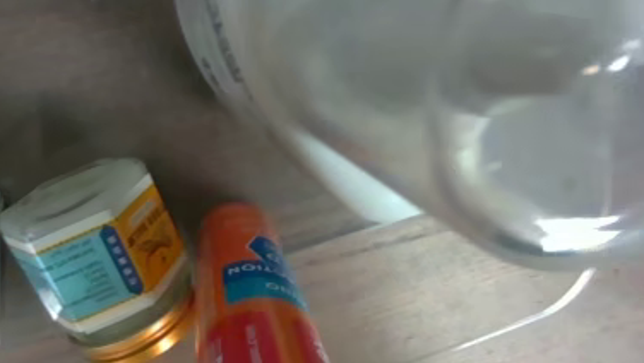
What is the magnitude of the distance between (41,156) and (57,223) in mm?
43

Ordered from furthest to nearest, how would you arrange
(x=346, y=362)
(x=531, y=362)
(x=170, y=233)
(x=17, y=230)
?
1. (x=531, y=362)
2. (x=346, y=362)
3. (x=170, y=233)
4. (x=17, y=230)

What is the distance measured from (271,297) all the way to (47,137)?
92 mm

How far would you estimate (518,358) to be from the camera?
25.5cm

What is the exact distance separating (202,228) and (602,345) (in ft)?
0.654

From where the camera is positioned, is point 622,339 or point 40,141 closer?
point 40,141

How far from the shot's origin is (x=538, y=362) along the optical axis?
10.23 inches

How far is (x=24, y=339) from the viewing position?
0.180 meters

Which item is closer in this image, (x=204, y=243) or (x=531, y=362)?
(x=204, y=243)

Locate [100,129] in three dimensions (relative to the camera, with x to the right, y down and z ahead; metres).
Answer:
(-0.070, -0.016, 0.169)

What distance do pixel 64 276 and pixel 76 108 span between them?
5.6 cm

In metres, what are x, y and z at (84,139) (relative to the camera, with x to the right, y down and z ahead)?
(-0.075, -0.013, 0.168)

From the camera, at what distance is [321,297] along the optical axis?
0.699 feet

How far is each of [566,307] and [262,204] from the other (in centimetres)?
14.9

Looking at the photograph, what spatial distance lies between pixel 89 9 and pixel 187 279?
8.4 centimetres

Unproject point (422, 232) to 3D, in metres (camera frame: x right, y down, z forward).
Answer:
(0.037, 0.020, 0.218)

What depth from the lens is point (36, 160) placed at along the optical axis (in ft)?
0.541

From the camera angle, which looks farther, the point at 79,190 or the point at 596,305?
the point at 596,305

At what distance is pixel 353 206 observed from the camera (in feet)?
0.675

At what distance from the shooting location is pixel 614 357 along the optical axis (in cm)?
27.4

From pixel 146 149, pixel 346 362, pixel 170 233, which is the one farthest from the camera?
pixel 346 362

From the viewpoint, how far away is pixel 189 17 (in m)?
0.160

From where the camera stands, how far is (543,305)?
25.0cm
